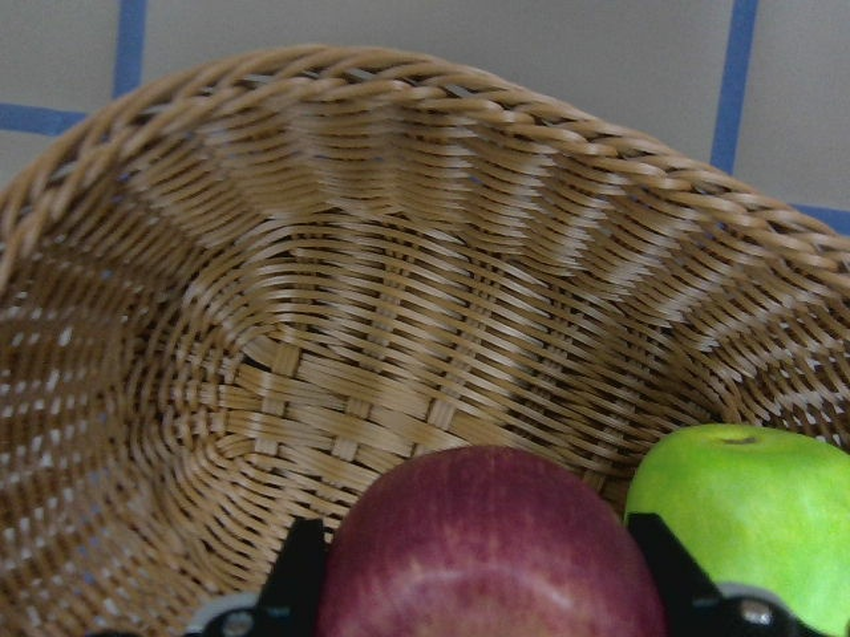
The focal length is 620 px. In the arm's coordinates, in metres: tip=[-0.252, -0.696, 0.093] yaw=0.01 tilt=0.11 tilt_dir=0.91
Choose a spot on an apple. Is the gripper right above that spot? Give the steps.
Apple: at (470, 540)
Where the gripper would land: (473, 542)
Offset right in the image ≈ -0.006 m
Offset up in the image ≈ 0.016 m
Image right, in the arm's axes = (cos(yaw), sin(yaw)) = (cos(0.01), sin(0.01)) = (1.000, 0.010)
Image up, in the arm's axes = (-sin(yaw), cos(yaw)) = (-0.010, 1.000)
Move = offset right × image right + offset up × image up = -0.006 × (1.000, 0.010) + 0.016 × (-0.010, 1.000) = (-0.006, 0.016) m
Goal = tip + move = (-0.252, -0.696) + (-0.006, 0.016) = (-0.258, -0.680) m
Length of the move = √((-0.006)² + 0.016²) = 0.017 m
Lined up (within 0.02 m)? 0.017 < 0.02, so yes
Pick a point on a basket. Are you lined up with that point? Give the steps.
Basket: at (306, 268)
Where the gripper would land: (473, 542)
Offset right in the image ≈ -0.051 m
Offset up in the image ≈ 0.078 m
Image right, in the arm's axes = (cos(yaw), sin(yaw)) = (cos(0.01), sin(0.01)) = (1.000, 0.010)
Image up, in the arm's axes = (-sin(yaw), cos(yaw)) = (-0.010, 1.000)
Move = offset right × image right + offset up × image up = -0.051 × (1.000, 0.010) + 0.078 × (-0.010, 1.000) = (-0.052, 0.077) m
Goal = tip + move = (-0.252, -0.696) + (-0.052, 0.077) = (-0.304, -0.619) m
Length of the move = √((-0.052)² + 0.077²) = 0.093 m
Lined up (within 0.02 m)? 0.093 ≥ 0.02, so no
